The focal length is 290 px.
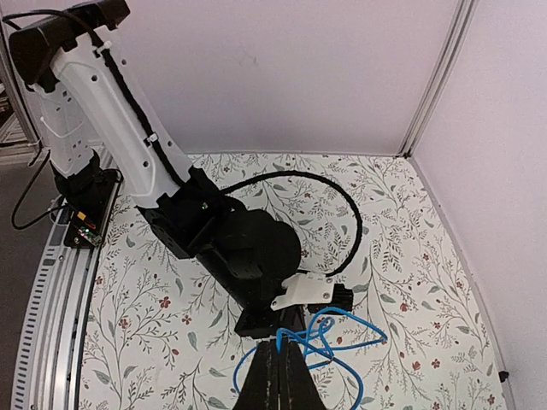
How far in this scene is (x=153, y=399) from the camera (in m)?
0.319

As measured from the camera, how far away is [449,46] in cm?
51.4

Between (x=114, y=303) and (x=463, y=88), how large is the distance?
0.803 meters

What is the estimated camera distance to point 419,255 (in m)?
0.520

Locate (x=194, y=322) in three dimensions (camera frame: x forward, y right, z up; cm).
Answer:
(40.4, -12.1, -18.1)

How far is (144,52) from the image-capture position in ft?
1.659

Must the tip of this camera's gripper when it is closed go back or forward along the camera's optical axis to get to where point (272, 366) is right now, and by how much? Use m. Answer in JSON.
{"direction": "back", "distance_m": 0.019}

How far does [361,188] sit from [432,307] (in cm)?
29.7

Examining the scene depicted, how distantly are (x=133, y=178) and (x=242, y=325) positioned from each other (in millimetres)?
220

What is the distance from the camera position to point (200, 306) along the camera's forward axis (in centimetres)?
42.3

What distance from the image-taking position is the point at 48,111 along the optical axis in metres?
0.279

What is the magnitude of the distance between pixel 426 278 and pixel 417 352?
148mm

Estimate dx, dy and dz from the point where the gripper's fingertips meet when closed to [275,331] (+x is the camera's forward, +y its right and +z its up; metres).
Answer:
(0.227, 0.000, -0.100)

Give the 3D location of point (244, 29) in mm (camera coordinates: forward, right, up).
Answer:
(499, -58, 339)

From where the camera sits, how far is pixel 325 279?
0.339 m

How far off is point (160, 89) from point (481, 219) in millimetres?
738

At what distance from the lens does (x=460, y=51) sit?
19.92 inches

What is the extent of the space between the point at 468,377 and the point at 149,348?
52.5 centimetres

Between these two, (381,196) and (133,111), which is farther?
(381,196)

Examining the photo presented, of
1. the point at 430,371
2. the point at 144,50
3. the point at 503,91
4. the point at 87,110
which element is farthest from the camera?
the point at 144,50

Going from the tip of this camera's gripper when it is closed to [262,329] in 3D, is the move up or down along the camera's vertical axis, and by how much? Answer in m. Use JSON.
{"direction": "down", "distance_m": 0.098}

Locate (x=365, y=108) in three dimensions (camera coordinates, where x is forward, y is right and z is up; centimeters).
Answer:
(66.5, 22.2, 23.0)

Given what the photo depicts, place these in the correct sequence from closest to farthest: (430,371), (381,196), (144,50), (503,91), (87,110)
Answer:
1. (87,110)
2. (430,371)
3. (503,91)
4. (144,50)
5. (381,196)

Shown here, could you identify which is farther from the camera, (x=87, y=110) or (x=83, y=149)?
(x=83, y=149)

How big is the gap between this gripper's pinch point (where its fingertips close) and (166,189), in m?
0.215

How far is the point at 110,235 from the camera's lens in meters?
0.484

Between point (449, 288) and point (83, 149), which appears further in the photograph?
point (449, 288)
